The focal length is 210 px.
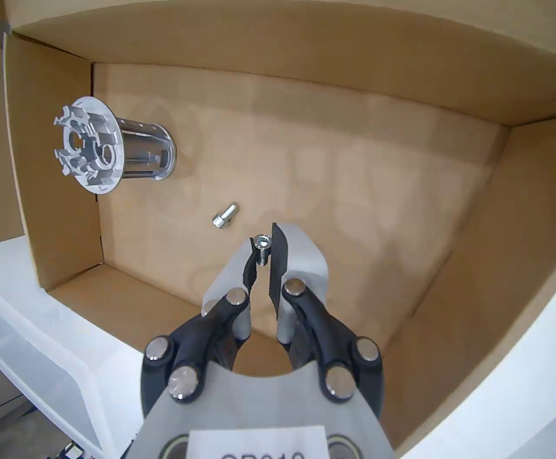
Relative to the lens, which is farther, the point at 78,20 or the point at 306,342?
the point at 78,20

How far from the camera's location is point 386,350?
16.2 centimetres

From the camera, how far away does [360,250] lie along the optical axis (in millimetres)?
149

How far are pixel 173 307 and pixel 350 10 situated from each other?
0.24 meters

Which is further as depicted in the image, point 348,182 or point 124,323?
point 124,323

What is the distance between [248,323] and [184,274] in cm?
13.9

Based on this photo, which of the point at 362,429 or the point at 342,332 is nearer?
the point at 362,429

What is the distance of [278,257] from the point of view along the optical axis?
0.11 metres

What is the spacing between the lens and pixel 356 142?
0.428 feet

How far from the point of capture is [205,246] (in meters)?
0.19

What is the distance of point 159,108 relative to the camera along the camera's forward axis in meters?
0.16

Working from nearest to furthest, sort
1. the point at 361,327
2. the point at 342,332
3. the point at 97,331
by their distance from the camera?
the point at 342,332, the point at 361,327, the point at 97,331

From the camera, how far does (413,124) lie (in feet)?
0.39

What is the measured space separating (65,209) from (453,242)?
0.32 metres

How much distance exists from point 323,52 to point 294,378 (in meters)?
0.13

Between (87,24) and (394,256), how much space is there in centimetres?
23.3

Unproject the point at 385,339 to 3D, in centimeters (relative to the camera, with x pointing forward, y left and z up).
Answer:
(16.1, -8.9, -8.8)

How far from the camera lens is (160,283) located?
217 mm

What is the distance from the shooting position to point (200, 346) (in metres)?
0.07

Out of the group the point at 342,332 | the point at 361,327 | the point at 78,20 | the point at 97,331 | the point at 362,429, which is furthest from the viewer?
the point at 97,331

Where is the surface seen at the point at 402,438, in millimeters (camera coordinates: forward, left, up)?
(108, -74, -118)

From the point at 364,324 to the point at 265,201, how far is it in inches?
4.86

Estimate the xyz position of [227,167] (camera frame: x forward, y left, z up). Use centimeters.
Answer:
(16.1, 3.4, 4.6)
